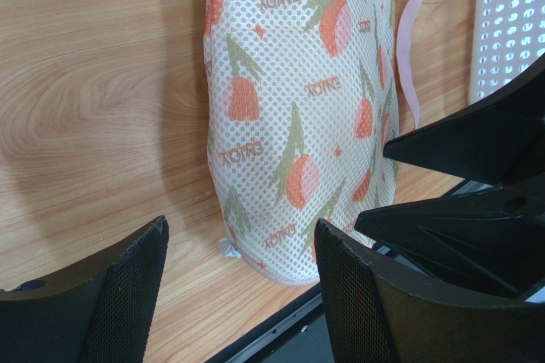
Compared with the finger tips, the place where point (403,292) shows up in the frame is lower.
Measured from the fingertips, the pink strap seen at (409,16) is 10.1 inches away.
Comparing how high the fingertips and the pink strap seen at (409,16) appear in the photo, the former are lower.
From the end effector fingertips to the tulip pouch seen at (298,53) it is 3.7 inches.
